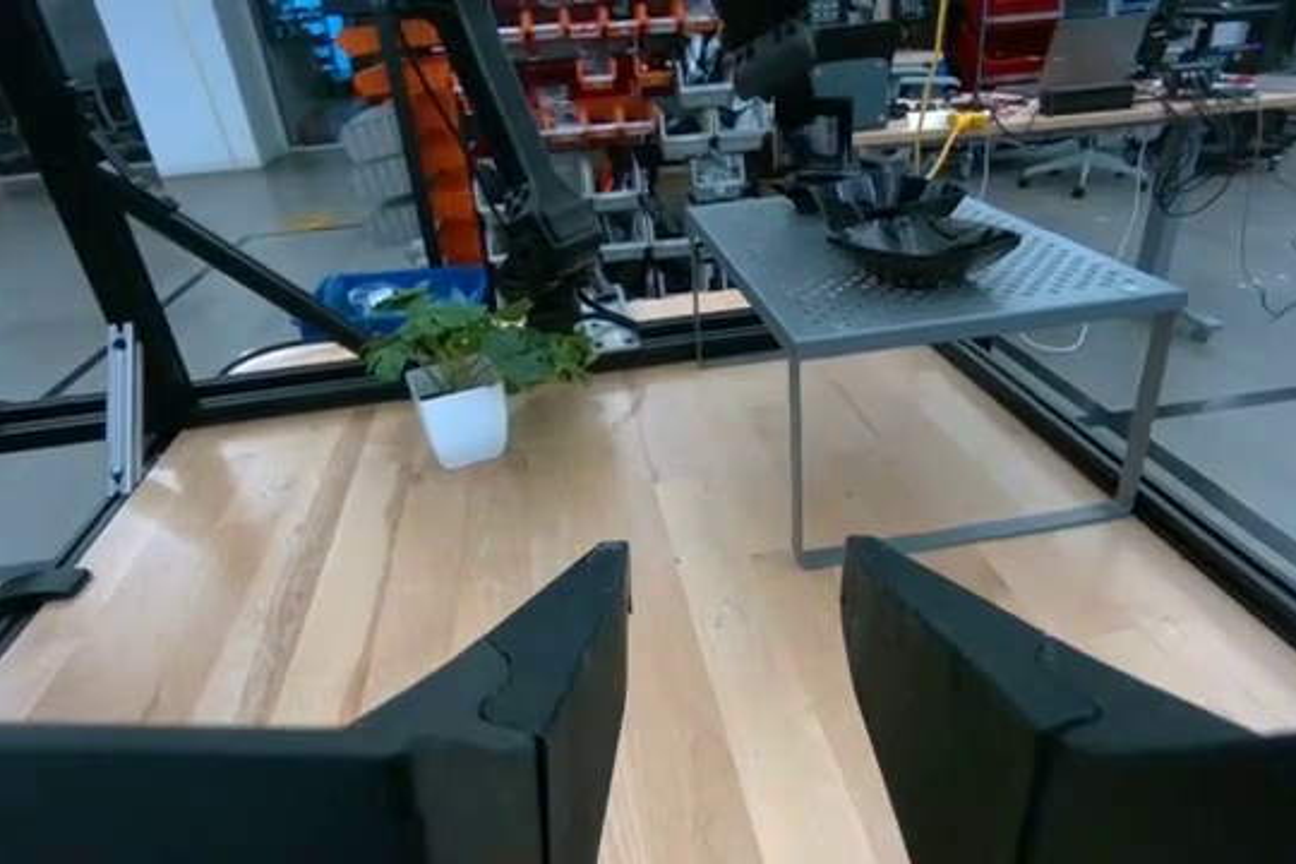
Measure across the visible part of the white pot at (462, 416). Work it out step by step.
True size ≈ 6.3 cm
Edge pixels: (423, 422), (504, 400)
Size in the image = √((504 - 423)² + (422 - 400)²) = 84 px
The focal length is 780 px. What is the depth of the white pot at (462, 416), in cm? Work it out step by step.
Depth = focal length · true size / size in the image = 780 · 6.3 / 84 = 58.5 cm
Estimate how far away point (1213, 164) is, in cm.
356.4
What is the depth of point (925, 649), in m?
0.078
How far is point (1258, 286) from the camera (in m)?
2.985
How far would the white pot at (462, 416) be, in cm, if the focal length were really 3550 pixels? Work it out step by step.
Depth = focal length · true size / size in the image = 3550 · 6.3 / 84 = 266.2 cm
